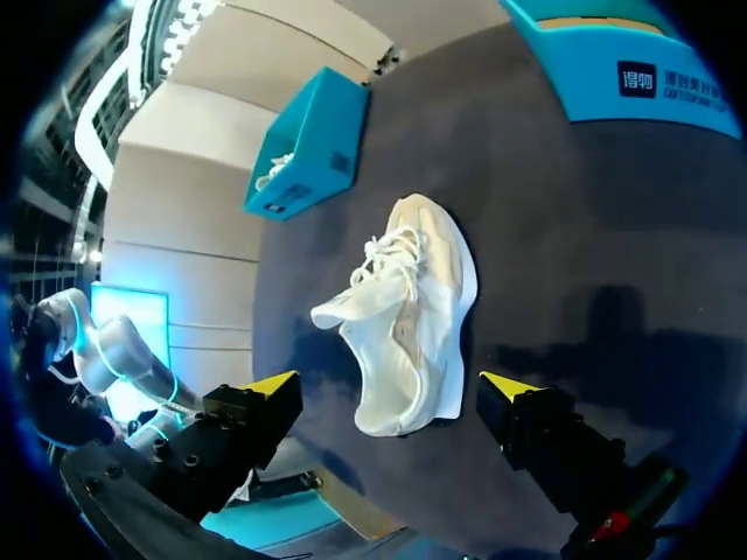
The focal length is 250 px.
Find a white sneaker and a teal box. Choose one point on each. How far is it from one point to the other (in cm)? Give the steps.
White sneaker: pixel (403, 308), depth ~ 21.9 cm
Teal box: pixel (318, 128), depth ~ 39.3 cm
Difference across the image ~ 36.2 cm
Depth difference = 39.3 - 21.9 = 17.4 cm
Straight-line distance = sqrt(difference across the image**2 + depth difference**2) = sqrt(36.2**2 + 17.4**2) = 40.2 cm
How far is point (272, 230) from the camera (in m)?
0.778
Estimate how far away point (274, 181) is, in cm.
43.9
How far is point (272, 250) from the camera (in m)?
0.747
